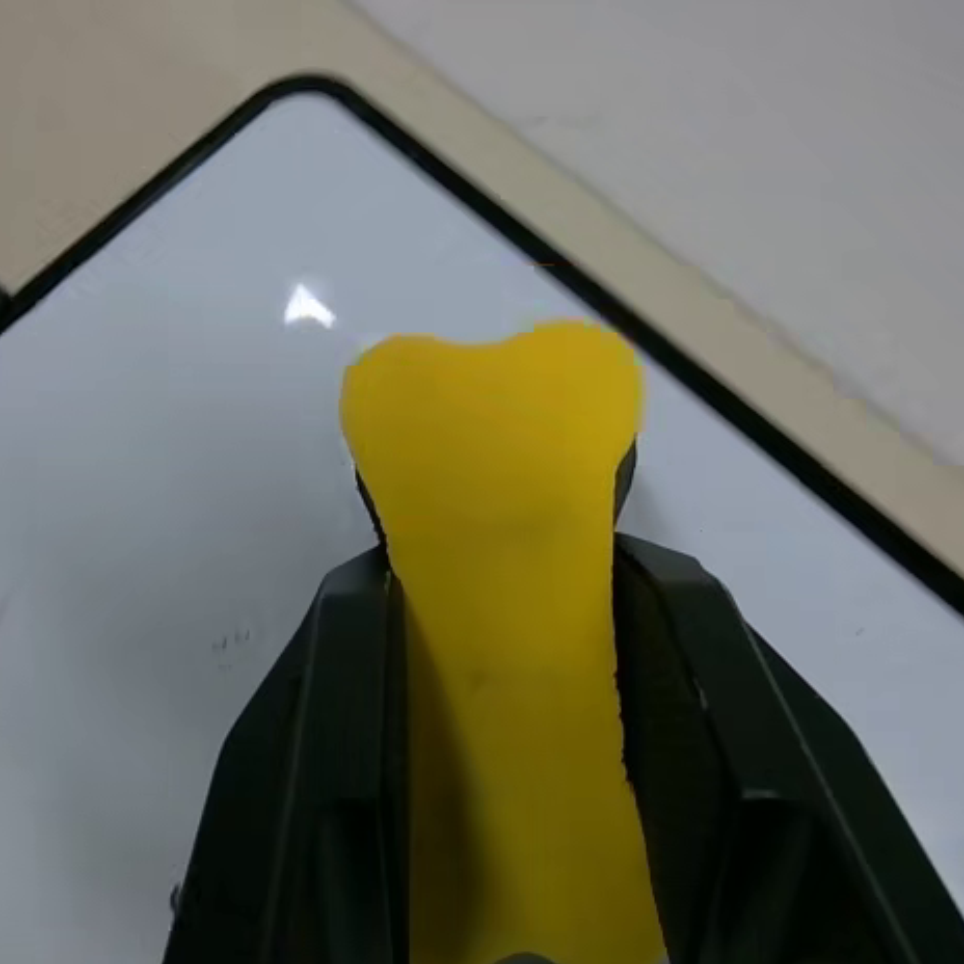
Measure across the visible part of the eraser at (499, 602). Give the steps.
Physical span ≈ 6.3 cm
Endpoints: (488, 344), (514, 954)
Span in pixels = √((514 − 488)² + (954 − 344)²) = 611 px
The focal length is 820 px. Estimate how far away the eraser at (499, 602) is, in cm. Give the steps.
Depth = focal length × physical span / span in pixels = 820 × 6.3 / 611 = 8.5 cm
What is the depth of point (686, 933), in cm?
7.0
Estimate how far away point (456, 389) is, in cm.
8.8
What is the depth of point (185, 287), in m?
0.133
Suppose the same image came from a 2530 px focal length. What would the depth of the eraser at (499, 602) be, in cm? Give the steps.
Depth = focal length × physical span / span in pixels = 2530 × 6.3 / 611 = 26.1 cm
